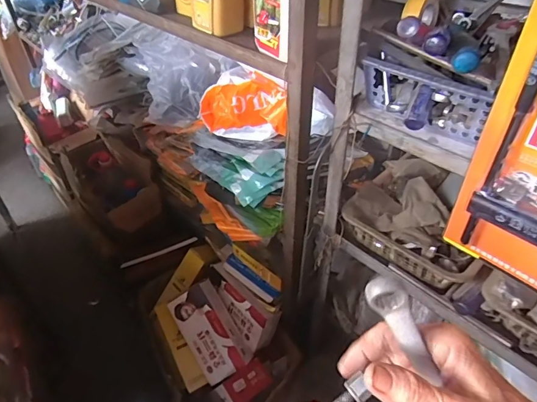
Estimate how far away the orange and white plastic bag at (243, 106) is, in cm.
83.6
